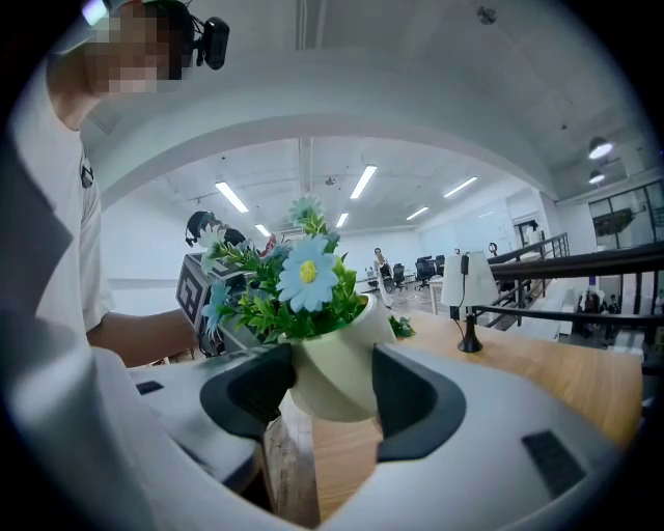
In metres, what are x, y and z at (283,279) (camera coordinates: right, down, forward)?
(-0.027, 0.009, 0.087)

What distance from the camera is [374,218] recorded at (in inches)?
220.05

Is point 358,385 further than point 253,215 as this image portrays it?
No

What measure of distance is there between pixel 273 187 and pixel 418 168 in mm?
3645

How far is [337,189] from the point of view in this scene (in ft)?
13.233

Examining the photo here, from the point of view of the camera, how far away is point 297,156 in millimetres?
2519

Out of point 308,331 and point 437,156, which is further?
point 437,156

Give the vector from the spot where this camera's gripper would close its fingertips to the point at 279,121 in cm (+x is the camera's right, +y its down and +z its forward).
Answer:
(-32.3, -96.9, 66.4)

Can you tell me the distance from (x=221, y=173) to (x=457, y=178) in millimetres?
6047

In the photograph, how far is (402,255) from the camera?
5.554m

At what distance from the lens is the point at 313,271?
0.083 meters

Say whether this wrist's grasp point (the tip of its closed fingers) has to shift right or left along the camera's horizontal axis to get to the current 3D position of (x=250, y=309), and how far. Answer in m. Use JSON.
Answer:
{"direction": "left", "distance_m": 0.049}

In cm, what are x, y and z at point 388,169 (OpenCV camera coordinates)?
(141.1, -232.7, 336.7)

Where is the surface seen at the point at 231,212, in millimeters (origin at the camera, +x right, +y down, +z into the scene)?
(-2771, -1464, 3834)

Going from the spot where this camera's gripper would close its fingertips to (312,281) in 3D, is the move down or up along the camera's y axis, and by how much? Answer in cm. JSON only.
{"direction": "up", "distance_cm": 4.4}

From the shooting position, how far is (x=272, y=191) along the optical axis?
3.509 metres

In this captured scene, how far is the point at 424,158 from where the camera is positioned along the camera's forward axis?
293.0 centimetres

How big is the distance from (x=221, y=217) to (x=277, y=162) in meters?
2.567

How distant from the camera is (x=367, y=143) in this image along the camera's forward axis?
8.389 feet

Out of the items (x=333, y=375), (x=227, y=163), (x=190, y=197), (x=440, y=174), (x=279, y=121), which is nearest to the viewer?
(x=333, y=375)

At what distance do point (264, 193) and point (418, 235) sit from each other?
5.657 meters

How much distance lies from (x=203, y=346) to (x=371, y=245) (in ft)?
19.589

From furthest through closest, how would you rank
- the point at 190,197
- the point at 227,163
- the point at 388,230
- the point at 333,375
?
the point at 388,230 → the point at 190,197 → the point at 227,163 → the point at 333,375

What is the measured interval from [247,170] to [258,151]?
0.517 metres

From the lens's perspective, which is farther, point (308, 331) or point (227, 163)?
point (227, 163)

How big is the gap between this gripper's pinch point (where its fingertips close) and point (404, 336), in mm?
757

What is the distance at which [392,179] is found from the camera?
12.373 ft
